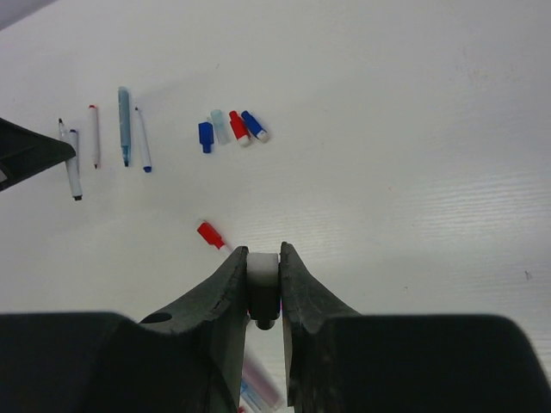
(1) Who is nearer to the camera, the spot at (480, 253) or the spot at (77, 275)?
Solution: It looks like the spot at (480, 253) is nearer.
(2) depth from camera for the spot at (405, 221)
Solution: Roughly 29.9 cm from the viewpoint.
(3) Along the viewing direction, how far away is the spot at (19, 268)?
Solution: Somewhere near 47.8 cm.
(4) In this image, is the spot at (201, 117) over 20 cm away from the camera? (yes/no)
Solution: Yes
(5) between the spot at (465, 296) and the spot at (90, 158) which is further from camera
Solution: the spot at (90, 158)
